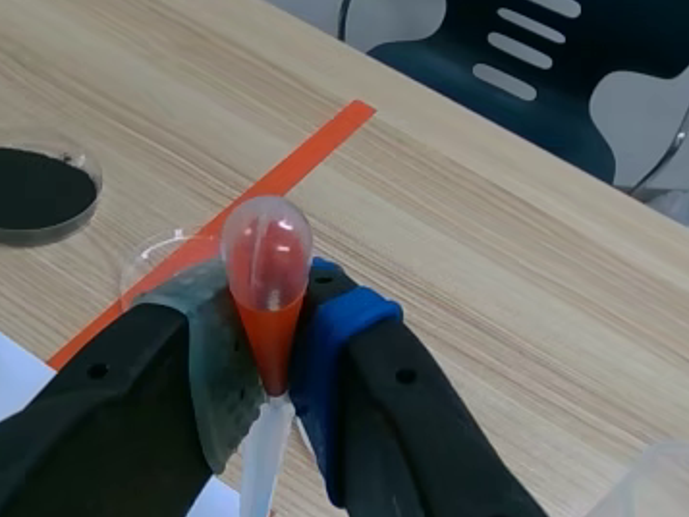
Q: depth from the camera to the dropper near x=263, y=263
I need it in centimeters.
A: The camera is 10.1cm from the dropper near x=263, y=263.
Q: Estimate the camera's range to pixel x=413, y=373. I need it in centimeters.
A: Somewhere near 8.9cm.
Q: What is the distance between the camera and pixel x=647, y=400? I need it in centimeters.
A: The camera is 45.1cm from pixel x=647, y=400.
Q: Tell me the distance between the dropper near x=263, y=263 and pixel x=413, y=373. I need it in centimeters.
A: I get 2.6cm.
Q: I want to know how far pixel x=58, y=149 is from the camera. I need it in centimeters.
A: Depth: 47.2cm.
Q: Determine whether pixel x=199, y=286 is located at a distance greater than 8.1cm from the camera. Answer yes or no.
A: Yes
